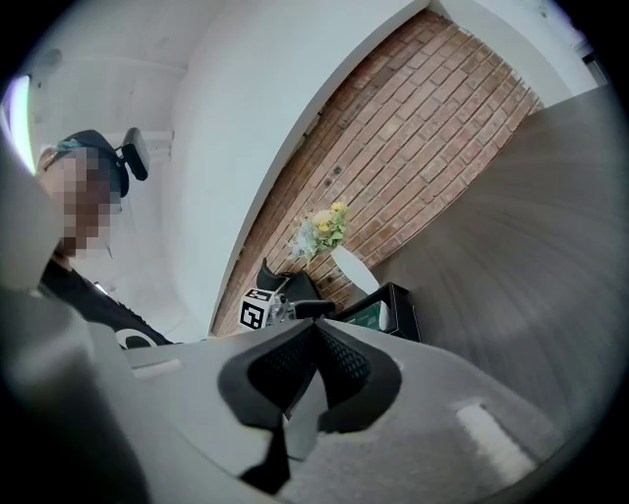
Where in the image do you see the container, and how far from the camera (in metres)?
[401, 307], 0.226 metres

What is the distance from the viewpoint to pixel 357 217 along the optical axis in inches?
25.02

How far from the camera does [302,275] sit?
0.688 meters

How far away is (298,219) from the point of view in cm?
76.6

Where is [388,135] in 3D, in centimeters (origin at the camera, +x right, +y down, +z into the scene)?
(28.1, -44.0, 46.1)

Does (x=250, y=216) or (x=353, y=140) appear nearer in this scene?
(x=353, y=140)

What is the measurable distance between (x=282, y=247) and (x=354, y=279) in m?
0.520

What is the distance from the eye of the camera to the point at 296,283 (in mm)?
750

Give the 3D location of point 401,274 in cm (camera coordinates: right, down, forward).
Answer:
(27.0, 8.0, 43.0)

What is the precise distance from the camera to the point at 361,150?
0.526m

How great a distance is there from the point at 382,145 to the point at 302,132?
33.6 centimetres

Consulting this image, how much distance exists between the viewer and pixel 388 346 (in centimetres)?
6.5

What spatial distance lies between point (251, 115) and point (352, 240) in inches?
30.25

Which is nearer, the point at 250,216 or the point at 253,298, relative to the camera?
the point at 253,298

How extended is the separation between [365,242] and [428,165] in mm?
412

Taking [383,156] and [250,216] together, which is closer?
[383,156]

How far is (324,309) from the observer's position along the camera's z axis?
355mm

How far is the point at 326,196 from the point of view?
66.0 centimetres
